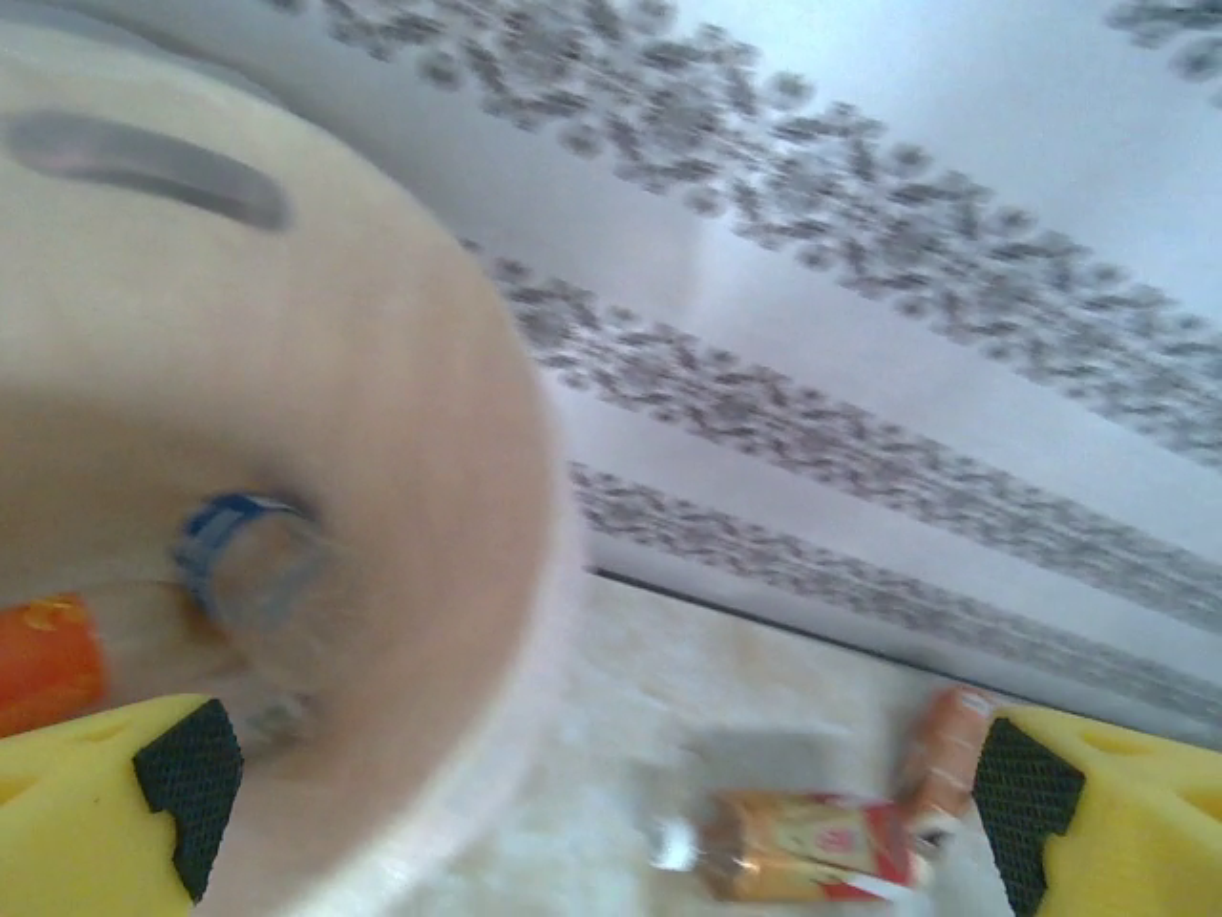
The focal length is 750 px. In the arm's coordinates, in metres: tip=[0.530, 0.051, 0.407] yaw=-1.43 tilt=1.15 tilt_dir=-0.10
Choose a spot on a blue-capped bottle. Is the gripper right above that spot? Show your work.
Blue-capped bottle: at (249, 564)
Going straight down, the gripper lands at: (402, 848)
Gap right in the image ~ -0.047 m
Gap up in the image ~ 0.143 m
Image right, in the arm's axes = (cos(yaw), sin(yaw)) = (cos(-1.43), sin(-1.43)) = (0.140, -0.990)
Image up, in the arm's axes = (-sin(yaw), cos(yaw)) = (0.990, 0.140)
Move = gap right * image right + gap up * image up = -0.047 * (0.140, -0.990) + 0.143 * (0.990, 0.140) = (0.135, 0.067) m
Goal = tip + move = (0.530, 0.051) + (0.135, 0.067) = (0.665, 0.118) m
Distance to move = sqrt(0.135**2 + 0.067**2) = 0.151 m
Lined up (within 0.02 m)? 0.151 >= 0.02, so no
